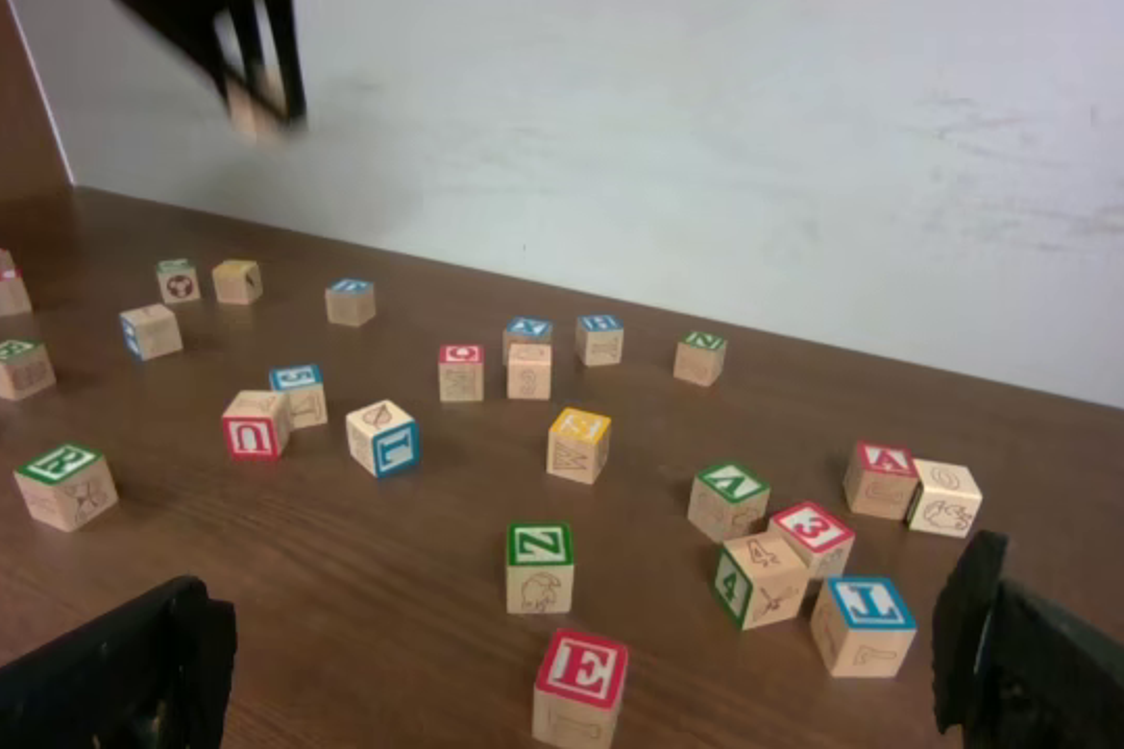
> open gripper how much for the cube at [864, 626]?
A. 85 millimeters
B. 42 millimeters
B
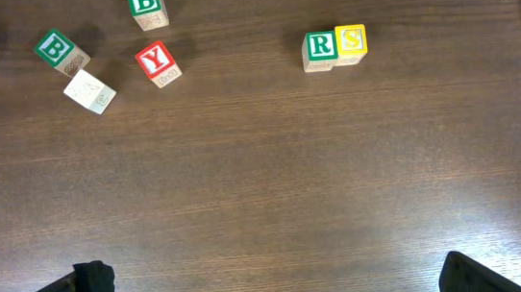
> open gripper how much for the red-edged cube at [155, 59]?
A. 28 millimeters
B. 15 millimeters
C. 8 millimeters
A
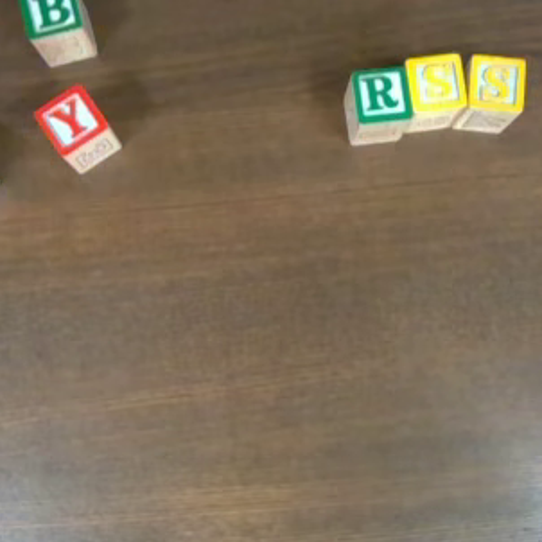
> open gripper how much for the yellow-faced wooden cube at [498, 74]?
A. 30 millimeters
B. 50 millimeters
A
